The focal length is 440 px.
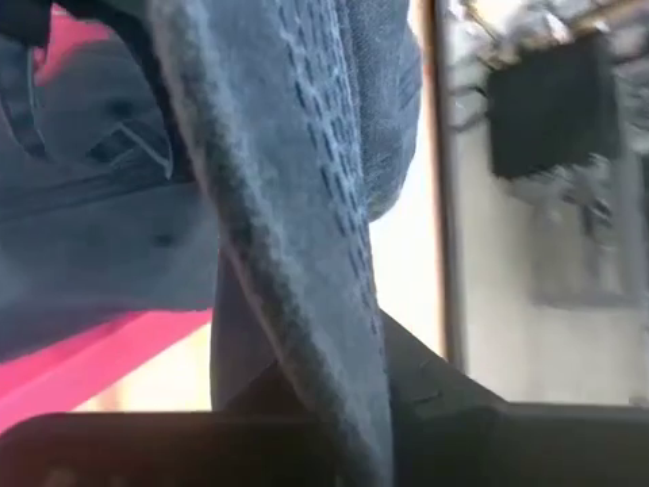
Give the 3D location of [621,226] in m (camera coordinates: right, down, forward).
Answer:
(1.688, -0.095, 2.566)

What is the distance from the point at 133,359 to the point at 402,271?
0.317 metres

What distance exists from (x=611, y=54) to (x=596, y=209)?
896 millimetres

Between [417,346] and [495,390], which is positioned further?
[495,390]

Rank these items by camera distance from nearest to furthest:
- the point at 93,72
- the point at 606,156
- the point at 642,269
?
the point at 93,72 < the point at 606,156 < the point at 642,269

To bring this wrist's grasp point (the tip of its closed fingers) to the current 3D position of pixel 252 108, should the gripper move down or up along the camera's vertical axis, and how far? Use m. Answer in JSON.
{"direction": "up", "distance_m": 0.036}

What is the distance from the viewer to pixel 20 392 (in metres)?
0.242

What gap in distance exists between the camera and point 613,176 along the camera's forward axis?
2566mm

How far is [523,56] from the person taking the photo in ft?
8.148

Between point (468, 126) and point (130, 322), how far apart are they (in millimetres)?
2284

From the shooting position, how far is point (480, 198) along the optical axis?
2452mm

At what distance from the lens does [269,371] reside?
6.8 centimetres

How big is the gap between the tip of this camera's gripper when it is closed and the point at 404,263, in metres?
0.418

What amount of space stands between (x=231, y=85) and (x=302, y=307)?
0.029 m

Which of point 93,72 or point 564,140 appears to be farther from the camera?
point 564,140

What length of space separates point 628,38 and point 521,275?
5.968 feet

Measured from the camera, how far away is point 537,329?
2.768m

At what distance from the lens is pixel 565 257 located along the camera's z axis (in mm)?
2871

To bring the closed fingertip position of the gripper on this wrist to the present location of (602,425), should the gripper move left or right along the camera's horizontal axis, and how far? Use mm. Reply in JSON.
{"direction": "right", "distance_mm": 18}

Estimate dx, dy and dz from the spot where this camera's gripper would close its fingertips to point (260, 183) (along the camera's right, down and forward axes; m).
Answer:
(-0.012, -0.027, -0.056)

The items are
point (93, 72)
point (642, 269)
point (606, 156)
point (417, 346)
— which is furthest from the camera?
point (642, 269)

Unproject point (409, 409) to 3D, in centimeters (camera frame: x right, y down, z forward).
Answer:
(1.2, 2.3, 6.2)

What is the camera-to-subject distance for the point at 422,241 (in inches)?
21.45

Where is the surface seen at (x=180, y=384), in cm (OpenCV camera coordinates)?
(-10.7, 10.5, 31.6)

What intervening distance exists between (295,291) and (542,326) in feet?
10.309

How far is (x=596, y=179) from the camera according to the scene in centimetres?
278.9

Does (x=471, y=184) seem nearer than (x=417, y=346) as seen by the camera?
No
